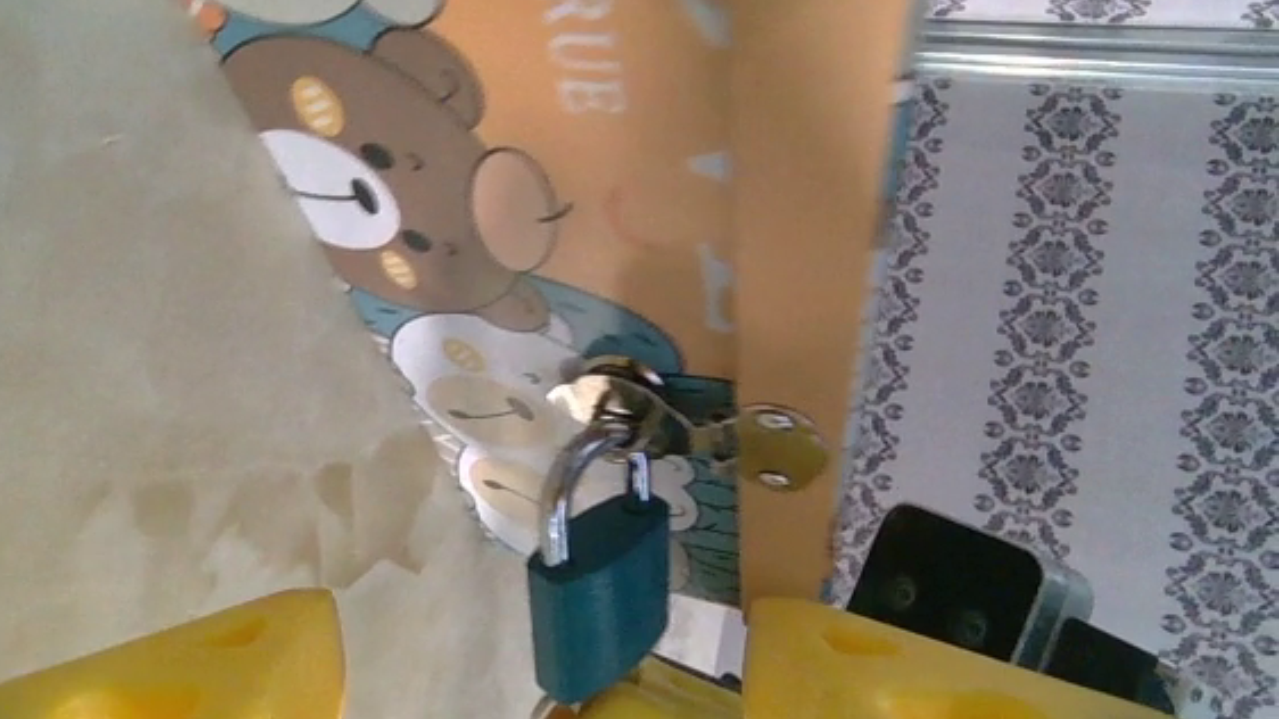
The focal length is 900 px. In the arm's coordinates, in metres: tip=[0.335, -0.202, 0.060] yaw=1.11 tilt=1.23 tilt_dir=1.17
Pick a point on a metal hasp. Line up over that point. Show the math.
Metal hasp: at (667, 424)
Spot straight below the gripper: (185, 544)
Offset right in the picture ≈ 0.033 m
Offset up in the picture ≈ 0.008 m
Picture right, in the arm's axes = (cos(yaw), sin(yaw)) = (cos(1.11), sin(1.11)) = (0.445, 0.896)
Picture up, in the arm's axes = (-sin(yaw), cos(yaw)) = (-0.896, 0.445)
Move = offset right * picture right + offset up * picture up = 0.033 * (0.445, 0.896) + 0.008 * (-0.896, 0.445) = (0.008, 0.033) m
Target = tip + move = (0.335, -0.202) + (0.008, 0.033) = (0.343, -0.169) m
Distance to move = sqrt(0.008^2 + 0.033^2) = 0.034 m
Lined up before the move (within 0.02 m)? 0.034 >= 0.02, so no
